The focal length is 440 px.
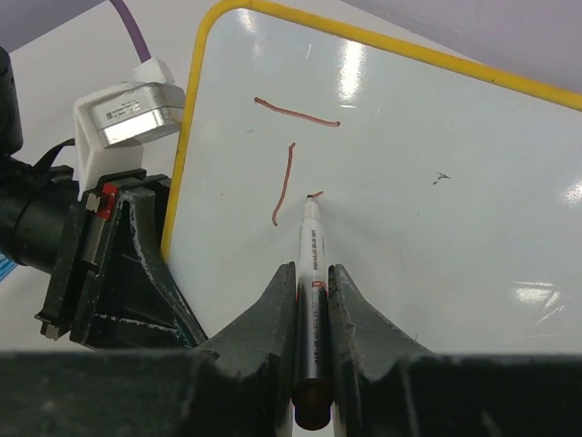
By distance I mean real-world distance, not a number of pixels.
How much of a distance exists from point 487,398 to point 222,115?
219 mm

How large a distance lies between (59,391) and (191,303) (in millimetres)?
250

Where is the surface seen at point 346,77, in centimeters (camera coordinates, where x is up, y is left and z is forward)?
(6.4, -2.5, 19.9)

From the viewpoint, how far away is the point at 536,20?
0.489 metres

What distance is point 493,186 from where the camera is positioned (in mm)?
183

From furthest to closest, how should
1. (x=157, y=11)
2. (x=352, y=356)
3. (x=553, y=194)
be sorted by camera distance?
(x=157, y=11) → (x=553, y=194) → (x=352, y=356)

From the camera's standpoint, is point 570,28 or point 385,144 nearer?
point 385,144

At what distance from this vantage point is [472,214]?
0.190 meters

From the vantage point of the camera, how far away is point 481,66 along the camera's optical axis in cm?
17.4

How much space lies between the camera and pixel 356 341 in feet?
0.267

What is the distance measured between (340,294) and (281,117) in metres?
0.130

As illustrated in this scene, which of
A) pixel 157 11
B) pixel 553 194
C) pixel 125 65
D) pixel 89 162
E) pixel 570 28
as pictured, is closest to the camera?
pixel 553 194

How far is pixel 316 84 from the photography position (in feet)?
0.675

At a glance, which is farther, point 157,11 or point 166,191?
point 157,11

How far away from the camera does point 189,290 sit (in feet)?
0.902

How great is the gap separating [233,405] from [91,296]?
239mm

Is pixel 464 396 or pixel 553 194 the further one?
pixel 553 194

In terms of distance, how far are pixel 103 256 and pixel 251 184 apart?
3.78 inches

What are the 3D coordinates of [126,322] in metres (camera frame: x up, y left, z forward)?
(-0.062, 0.098, 0.268)

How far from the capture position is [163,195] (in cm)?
28.3

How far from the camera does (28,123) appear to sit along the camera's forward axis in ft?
1.684

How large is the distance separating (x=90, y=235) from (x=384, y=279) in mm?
166

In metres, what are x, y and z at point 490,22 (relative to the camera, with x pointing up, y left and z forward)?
(0.241, -0.246, 0.522)
